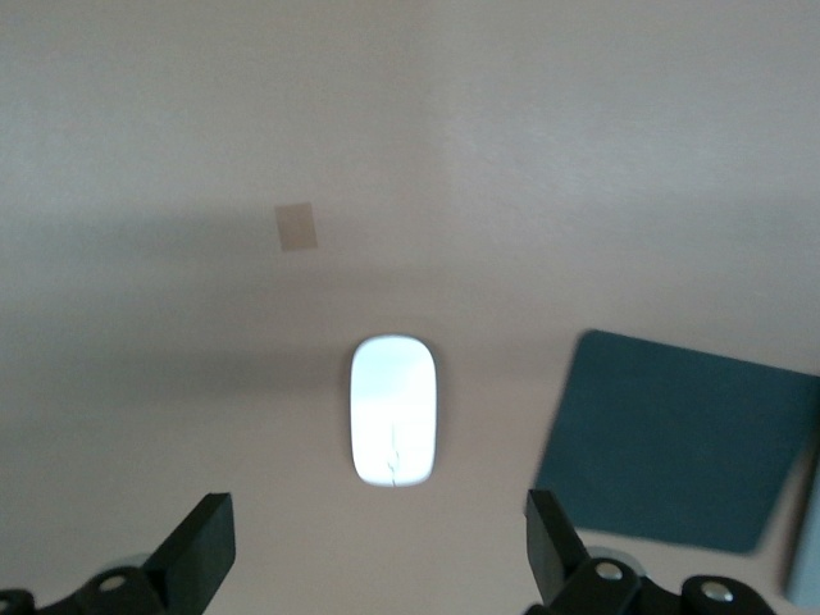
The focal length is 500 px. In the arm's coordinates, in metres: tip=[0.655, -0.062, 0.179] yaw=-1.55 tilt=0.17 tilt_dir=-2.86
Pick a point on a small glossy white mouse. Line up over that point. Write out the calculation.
Small glossy white mouse: at (393, 368)
Where the gripper would land: (386, 335)
Error right in the picture ≈ 0.005 m
Error up in the picture ≈ -0.022 m
Picture right, in the arm's axes = (cos(yaw), sin(yaw)) = (cos(-1.55), sin(-1.55)) = (0.021, -1.000)
Picture up, in the arm's axes = (-sin(yaw), cos(yaw)) = (1.000, 0.021)
Move = error right · picture right + error up · picture up = 0.005 · (0.021, -1.000) + (-0.022) · (1.000, 0.021) = (-0.022, -0.005) m
Target = tip + move = (0.655, -0.062) + (-0.022, -0.005) = (0.633, -0.067) m
Length of the move = √((-0.022)² + (-0.005)²) = 0.023 m
Lined up to begin with (within 0.02 m)? 0.023 ≥ 0.02, so no
